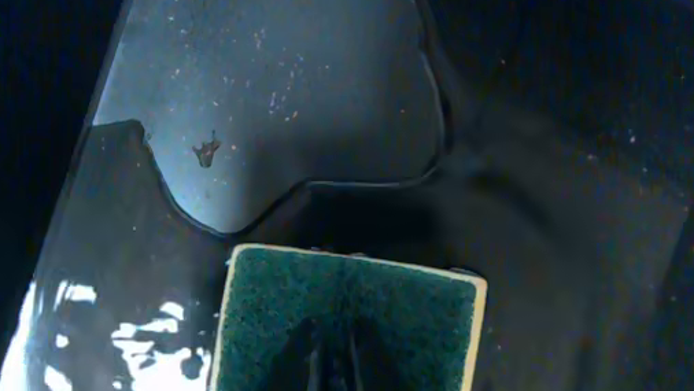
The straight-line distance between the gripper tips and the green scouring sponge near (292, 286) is 0.016 metres.
